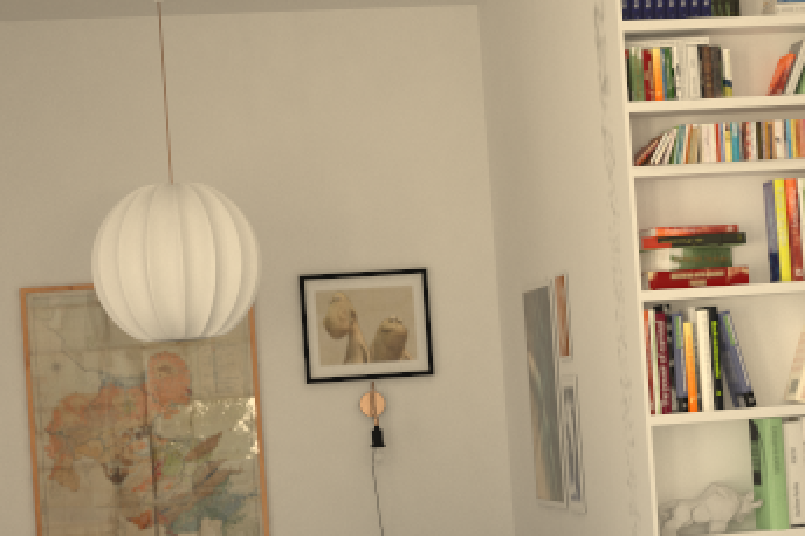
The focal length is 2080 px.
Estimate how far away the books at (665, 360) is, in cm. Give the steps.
Edge pixels: (664, 307), (669, 413)
Real size ≈ 30.9 cm
Size in pixels = √((669 - 664)² + (413 - 307)²) = 106 px
Distance from the camera = focal length · real size / size in pixels = 2080 · 30.9 / 106 = 606.3 cm
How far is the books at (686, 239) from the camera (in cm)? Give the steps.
Edge pixels: (638, 239), (746, 234)
Real size ≈ 31.6 cm
Size in pixels = √((746 - 638)² + (239 - 234)²) = 108 px
Distance from the camera = focal length · real size / size in pixels = 2080 · 31.6 / 108 = 608.6 cm
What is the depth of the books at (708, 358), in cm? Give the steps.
Edge pixels: (700, 308), (717, 408)
Real size ≈ 29.6 cm
Size in pixels = √((717 - 700)² + (408 - 308)²) = 101 px
Distance from the camera = focal length · real size / size in pixels = 2080 · 29.6 / 101 = 609.6 cm
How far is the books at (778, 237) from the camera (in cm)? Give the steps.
Edge pixels: (775, 180), (782, 282)
Real size ≈ 30.2 cm
Size in pixels = √((782 - 775)² + (282 - 180)²) = 102 px
Distance from the camera = focal length · real size / size in pixels = 2080 · 30.2 / 102 = 615.8 cm
